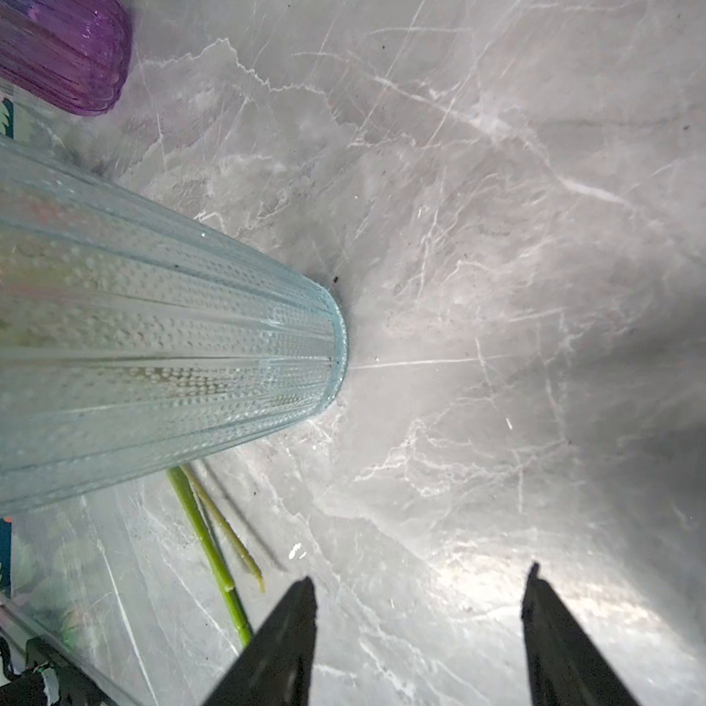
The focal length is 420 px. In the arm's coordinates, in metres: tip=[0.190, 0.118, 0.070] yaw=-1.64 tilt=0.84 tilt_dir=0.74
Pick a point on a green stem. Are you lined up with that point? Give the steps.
Green stem: pixel (240, 617)
Spot straight below the gripper: (524, 529)
Error right in the image ~ -0.169 m
Error up in the image ~ -0.075 m
Image right, in the arm's axes = (cos(yaw), sin(yaw)) = (cos(-1.64), sin(-1.64)) = (-0.069, -0.998)
Image up, in the arm's axes = (-sin(yaw), cos(yaw)) = (0.998, -0.069)
Move = error right * image right + error up * image up = -0.169 * (-0.069, -0.998) + (-0.075) * (0.998, -0.069) = (-0.063, 0.174) m
Target = tip + move = (0.190, 0.118) + (-0.063, 0.174) = (0.127, 0.292) m
Distance to move = sqrt((-0.063)**2 + 0.174**2) = 0.185 m
Lined up (within 0.02 m)? 0.185 >= 0.02, so no
